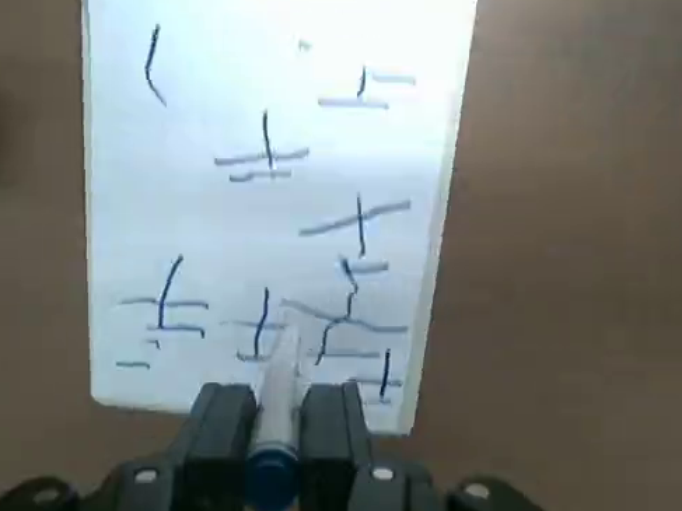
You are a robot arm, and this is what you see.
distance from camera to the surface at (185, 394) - 36.9 centimeters
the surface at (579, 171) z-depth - 32.6 centimeters
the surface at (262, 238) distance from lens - 33.7 centimeters
